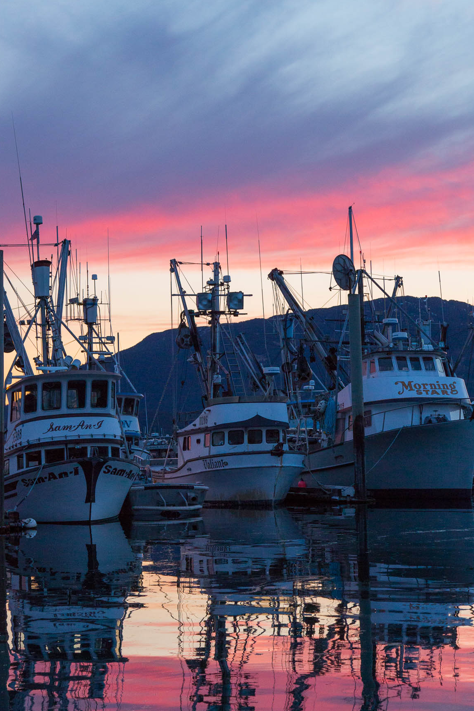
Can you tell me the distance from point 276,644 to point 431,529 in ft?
63.8

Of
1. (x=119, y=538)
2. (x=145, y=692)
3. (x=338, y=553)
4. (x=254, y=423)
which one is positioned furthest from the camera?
(x=254, y=423)

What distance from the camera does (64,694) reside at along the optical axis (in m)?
8.30

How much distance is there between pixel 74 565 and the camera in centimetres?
1960

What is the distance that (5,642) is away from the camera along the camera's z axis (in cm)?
1094

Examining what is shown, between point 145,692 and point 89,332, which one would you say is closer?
point 145,692

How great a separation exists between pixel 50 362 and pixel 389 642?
3284 cm

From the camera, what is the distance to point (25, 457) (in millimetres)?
33602

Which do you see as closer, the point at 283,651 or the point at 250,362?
the point at 283,651

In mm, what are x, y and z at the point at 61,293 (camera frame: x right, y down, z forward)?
(-9018, -3177, 43351)

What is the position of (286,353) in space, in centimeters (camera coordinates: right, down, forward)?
(375, -15, 6390)

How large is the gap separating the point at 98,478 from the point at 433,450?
827 inches

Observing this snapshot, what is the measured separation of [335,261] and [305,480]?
47.3 ft

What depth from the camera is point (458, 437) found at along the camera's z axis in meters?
45.4

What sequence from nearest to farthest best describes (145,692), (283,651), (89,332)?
(145,692), (283,651), (89,332)

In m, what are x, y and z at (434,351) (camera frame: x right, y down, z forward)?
(11.55, -0.24, 49.59)

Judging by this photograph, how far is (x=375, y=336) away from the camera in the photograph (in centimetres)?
5733

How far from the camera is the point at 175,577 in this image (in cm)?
1748

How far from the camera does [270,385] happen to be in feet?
177

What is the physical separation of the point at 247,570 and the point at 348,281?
39.0 metres

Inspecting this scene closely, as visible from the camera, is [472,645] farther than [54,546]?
No

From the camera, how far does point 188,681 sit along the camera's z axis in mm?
8807

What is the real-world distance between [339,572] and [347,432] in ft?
106
